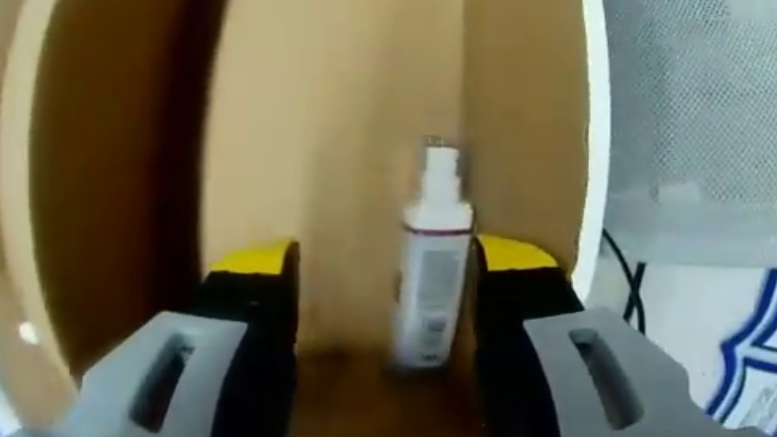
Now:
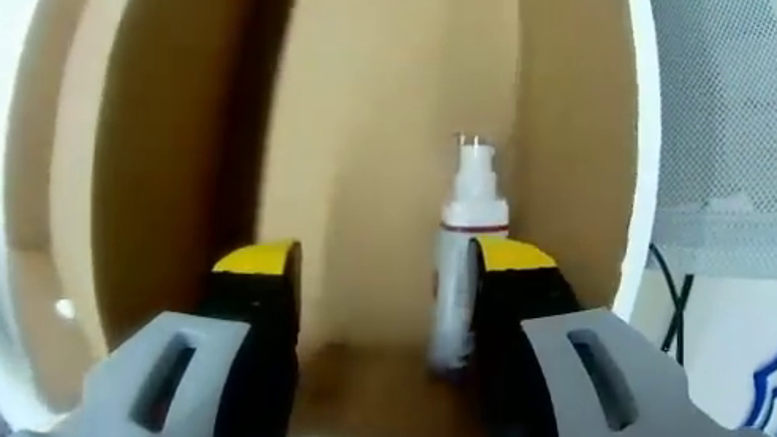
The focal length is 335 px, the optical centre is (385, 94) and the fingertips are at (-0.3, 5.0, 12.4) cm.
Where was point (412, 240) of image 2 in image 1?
[365, 243]
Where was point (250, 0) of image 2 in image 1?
out of view
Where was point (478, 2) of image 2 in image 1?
out of view
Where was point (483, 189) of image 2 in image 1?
[448, 192]
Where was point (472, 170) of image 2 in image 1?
[437, 173]
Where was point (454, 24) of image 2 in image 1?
[399, 17]
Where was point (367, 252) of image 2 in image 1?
[320, 256]
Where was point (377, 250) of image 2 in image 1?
[330, 254]
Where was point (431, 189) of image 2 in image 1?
[380, 190]
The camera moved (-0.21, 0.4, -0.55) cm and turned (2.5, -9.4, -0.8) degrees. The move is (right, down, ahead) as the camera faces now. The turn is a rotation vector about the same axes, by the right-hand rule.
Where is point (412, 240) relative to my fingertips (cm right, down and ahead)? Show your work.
Same point in image 1: (365, 243)
Lens distortion: too large to triangulate
Depth by eye ≈ 14.9 cm
Right of the camera ≈ 1.3 cm
Down from the camera ≈ 7.0 cm
From the fingertips = (right, down, depth) - fingertips = (1.3, 7.0, 14.9) - (-0.3, 5.0, 12.4) = (1.6, 2.0, 2.5) cm
Is that point where the fingertips would close? no
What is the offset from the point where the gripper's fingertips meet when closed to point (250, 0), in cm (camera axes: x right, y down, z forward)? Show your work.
Same point in image 1: out of view, so can't triangulate
Depth by eye ≈ 15.3 cm
Right of the camera ≈ -6.7 cm
Down from the camera ≈ -4.7 cm
From the fingertips = (right, down, depth) - fingertips = (-6.7, -4.7, 15.3) - (-0.3, 5.0, 12.4) = (-6.4, -9.7, 2.9) cm
Is that point where the fingertips would close? no
